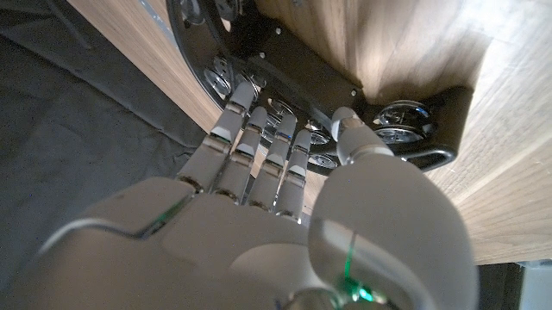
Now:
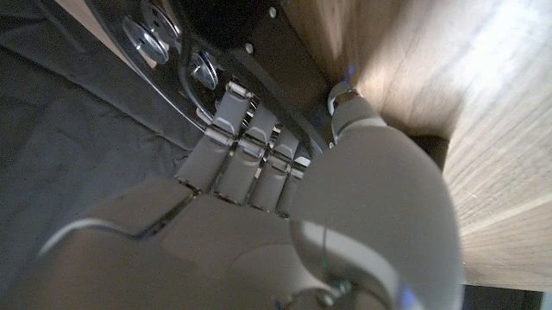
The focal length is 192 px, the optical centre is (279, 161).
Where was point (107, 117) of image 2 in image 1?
[110, 112]
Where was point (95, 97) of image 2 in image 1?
[99, 92]
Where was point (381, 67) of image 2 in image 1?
[378, 50]
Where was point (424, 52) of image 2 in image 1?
[411, 35]
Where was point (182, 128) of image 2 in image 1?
[182, 125]
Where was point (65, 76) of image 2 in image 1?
[70, 71]
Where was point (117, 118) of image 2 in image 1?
[120, 113]
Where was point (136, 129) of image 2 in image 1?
[138, 125]
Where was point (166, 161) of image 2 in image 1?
[166, 157]
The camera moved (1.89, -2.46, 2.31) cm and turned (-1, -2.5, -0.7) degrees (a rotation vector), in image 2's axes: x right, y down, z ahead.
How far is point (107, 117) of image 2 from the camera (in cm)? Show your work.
In image 1: (110, 112)
Lens distortion: small
Without the rotation = (110, 112) rotated by (1, 2.5, 0.7) degrees = (124, 108)
Parallax in x = 124 - 107 = 17 px
Pixels from centre = 124 - 279 = -155 px
Depth = (focal length * move right - pixels from centre * move ahead) / parallax = (192 * 1.89 - (-155) * 2.31) / 17 = (362.88 - (-358.05)) / 17 = 720.93 / 17 = 42.4 cm
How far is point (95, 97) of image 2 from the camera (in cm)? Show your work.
In image 1: (99, 92)
Lens distortion: small
Without the rotation = (99, 92) rotated by (1, 2.5, 0.7) degrees = (114, 89)
Parallax in x = 114 - 95 = 19 px
Pixels from centre = 114 - 279 = -165 px
Depth = (focal length * move right - pixels from centre * move ahead) / parallax = (192 * 1.89 - (-165) * 2.31) / 19 = (362.88 - (-381.15)) / 19 = 744.03 / 19 = 39.2 cm
